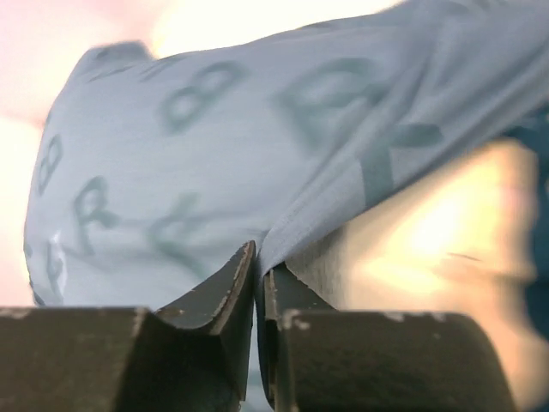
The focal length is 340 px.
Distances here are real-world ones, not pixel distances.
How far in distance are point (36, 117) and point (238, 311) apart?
2.581ft

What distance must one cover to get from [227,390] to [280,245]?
0.201ft

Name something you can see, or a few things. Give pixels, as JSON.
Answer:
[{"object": "blue pillowcase", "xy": [214, 146]}]

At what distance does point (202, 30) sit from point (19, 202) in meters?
0.46

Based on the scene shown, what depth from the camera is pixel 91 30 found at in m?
0.53

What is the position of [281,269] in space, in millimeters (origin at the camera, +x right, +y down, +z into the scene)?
(3, 19, 106)

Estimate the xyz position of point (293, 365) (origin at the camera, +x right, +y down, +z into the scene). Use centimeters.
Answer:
(0.2, 1.4, 3.0)

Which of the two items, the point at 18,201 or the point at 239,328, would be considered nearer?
the point at 239,328

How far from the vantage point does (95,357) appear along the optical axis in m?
0.03

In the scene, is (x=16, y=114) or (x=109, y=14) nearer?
(x=109, y=14)

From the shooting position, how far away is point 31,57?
54.5 cm

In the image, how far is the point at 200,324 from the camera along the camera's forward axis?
0.205 feet

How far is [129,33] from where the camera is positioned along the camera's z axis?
547mm

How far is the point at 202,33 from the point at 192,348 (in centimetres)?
53.8

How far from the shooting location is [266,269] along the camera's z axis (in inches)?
4.43

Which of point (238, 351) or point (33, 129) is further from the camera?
point (33, 129)

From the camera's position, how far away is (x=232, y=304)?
8.1cm

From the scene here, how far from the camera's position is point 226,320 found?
68 mm
